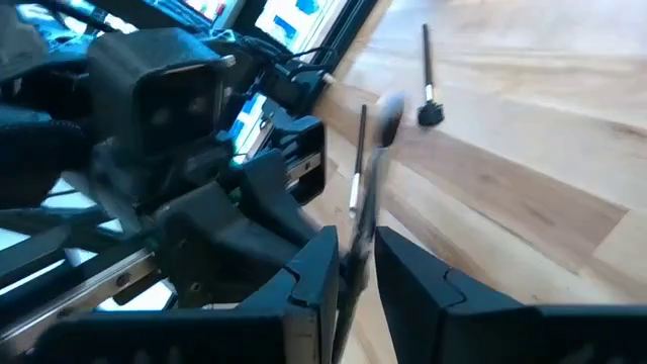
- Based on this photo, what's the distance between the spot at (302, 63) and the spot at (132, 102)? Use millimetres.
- It comes to 467 millimetres.
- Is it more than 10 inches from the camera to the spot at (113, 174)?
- no
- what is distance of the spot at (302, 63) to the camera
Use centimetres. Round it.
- Estimated at 56 centimetres.
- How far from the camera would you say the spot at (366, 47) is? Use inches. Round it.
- It's roughly 19 inches from the lens.
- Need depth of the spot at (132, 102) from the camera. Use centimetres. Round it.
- Roughly 13 centimetres.
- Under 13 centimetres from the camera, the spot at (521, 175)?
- no
